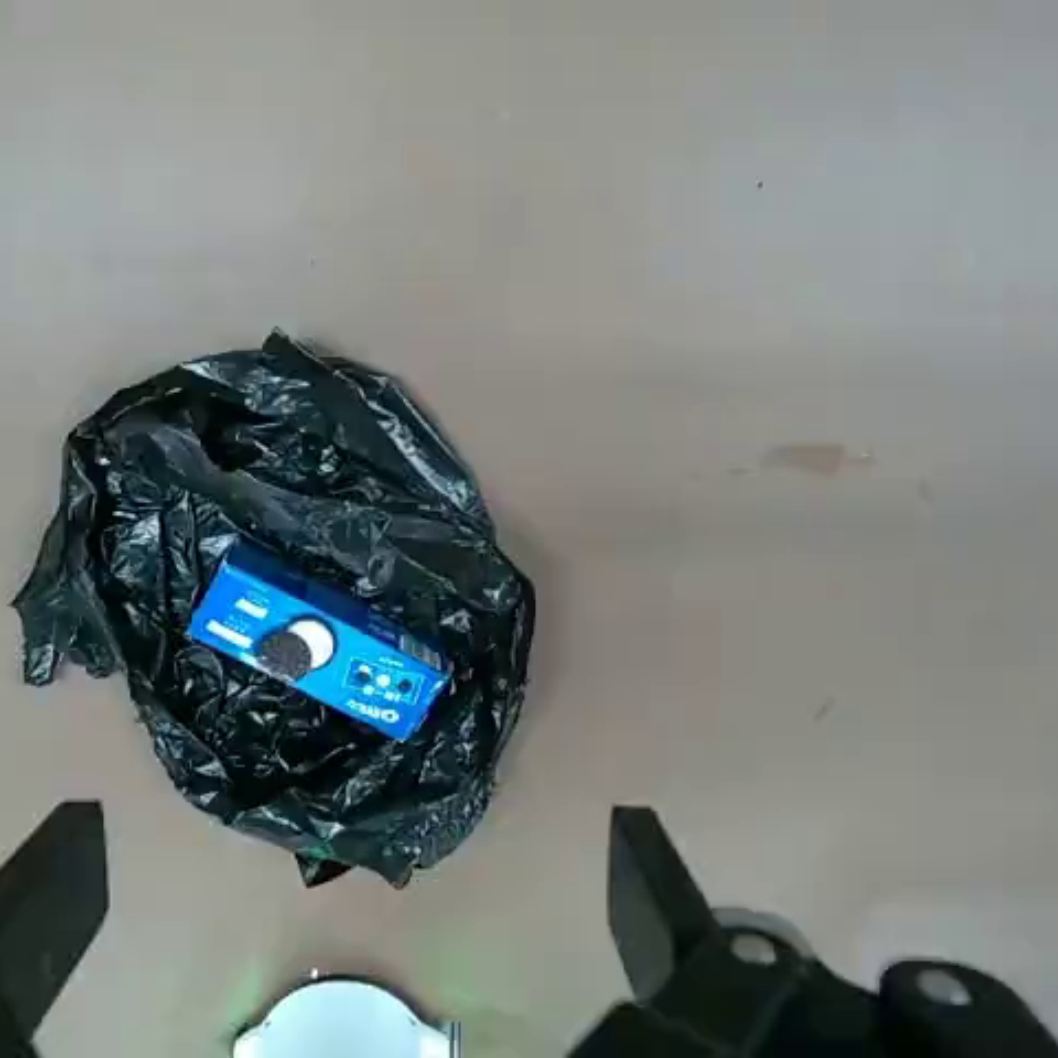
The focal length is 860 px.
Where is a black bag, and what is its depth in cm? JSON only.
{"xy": [294, 450], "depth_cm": 52.2}
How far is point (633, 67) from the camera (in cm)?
53.9
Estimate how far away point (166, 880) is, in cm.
70.5
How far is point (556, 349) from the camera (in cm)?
58.8
